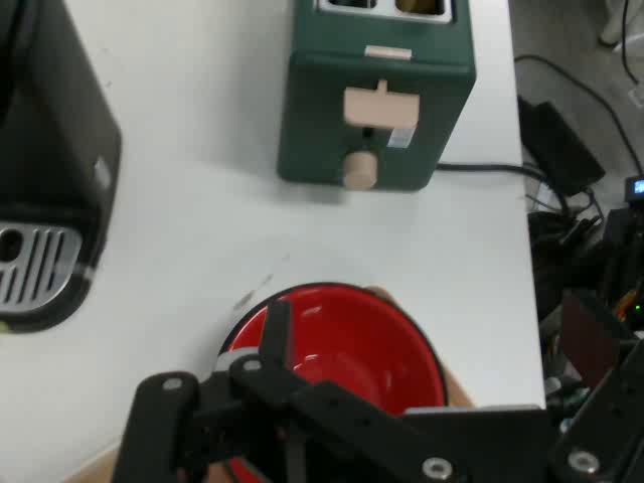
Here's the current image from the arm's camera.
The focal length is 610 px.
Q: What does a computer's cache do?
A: It keeps frequently used data close at hand so it can be accessed faster.
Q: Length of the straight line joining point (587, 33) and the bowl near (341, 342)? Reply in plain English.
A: It comes to 130.4 centimetres.
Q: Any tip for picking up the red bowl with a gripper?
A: Pinch the rim, keep it level
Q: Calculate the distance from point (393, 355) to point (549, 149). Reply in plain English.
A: About 94.3 centimetres.
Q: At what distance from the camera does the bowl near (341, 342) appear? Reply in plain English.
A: It's roughly 45.0 centimetres from the lens.
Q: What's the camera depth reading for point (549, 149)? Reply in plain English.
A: I'd estimate 124.3 centimetres.
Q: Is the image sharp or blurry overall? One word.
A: Blurry
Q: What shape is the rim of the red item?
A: Its rim is round.
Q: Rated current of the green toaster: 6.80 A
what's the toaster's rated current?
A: 6.80 A
